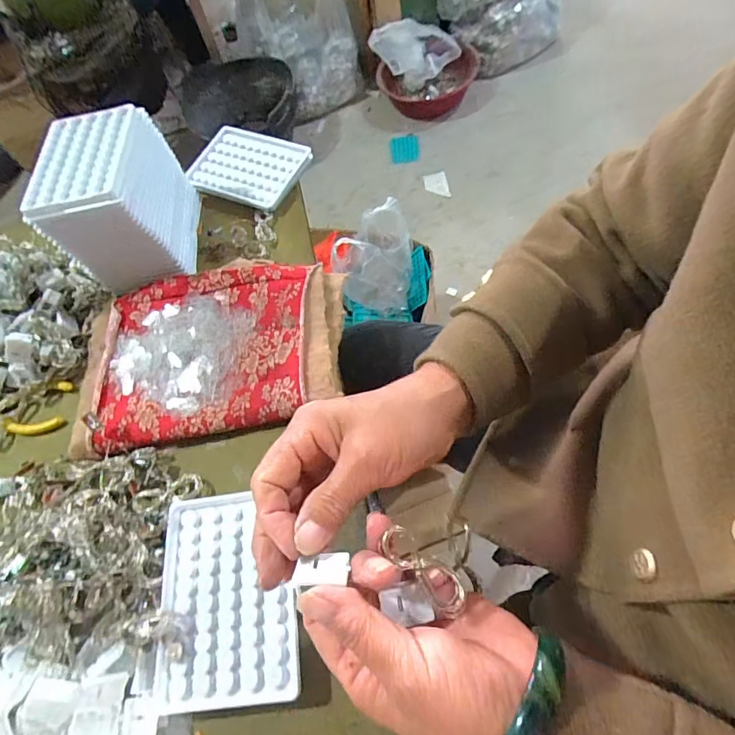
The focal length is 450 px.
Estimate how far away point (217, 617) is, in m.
0.305
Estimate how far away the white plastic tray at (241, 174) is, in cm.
51.7
